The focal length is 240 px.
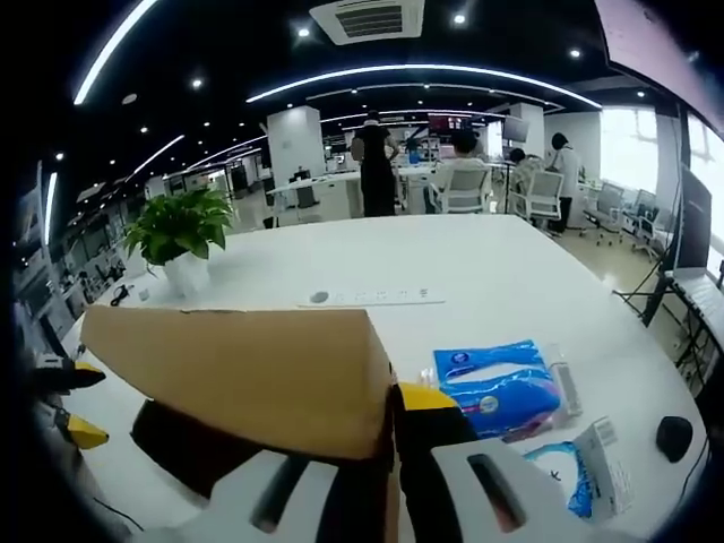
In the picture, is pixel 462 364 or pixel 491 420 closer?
pixel 491 420

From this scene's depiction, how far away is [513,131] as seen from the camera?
2.463m

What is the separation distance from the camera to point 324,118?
5235 millimetres

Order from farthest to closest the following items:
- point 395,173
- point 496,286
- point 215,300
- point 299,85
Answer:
point 299,85, point 395,173, point 215,300, point 496,286

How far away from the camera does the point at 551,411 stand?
17.3cm

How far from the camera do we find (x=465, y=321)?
380mm

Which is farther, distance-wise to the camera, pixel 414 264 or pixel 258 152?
pixel 258 152

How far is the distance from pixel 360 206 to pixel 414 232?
2766 millimetres

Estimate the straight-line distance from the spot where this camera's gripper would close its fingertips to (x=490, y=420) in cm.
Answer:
13.5

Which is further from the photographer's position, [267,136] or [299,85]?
[267,136]

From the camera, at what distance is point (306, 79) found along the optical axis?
2761mm

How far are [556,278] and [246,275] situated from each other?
2.708 feet

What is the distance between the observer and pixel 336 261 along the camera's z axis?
2.080ft

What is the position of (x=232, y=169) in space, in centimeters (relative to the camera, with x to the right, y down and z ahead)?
(-391.0, -281.9, 492.2)

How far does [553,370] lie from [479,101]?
23.010ft

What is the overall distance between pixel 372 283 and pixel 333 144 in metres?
6.061

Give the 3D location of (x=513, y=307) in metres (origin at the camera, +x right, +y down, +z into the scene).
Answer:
(0.247, 0.058, 0.395)

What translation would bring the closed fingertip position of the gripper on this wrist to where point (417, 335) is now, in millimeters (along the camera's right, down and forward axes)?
(47, 38, 237)

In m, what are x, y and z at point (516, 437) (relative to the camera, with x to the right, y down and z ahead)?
(0.151, 0.180, 0.188)

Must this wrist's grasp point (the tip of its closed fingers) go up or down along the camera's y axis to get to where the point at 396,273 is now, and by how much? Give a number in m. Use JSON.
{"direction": "up", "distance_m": 0.062}

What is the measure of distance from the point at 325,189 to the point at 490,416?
326.0cm

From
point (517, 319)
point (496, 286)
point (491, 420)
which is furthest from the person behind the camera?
point (496, 286)

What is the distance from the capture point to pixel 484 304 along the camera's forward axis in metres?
0.413

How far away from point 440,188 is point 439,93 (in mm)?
4428

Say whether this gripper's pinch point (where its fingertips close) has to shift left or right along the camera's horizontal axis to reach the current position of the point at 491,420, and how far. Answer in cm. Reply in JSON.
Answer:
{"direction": "right", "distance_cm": 9.4}

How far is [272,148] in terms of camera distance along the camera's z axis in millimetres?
4566

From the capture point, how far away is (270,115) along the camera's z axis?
164.85 inches
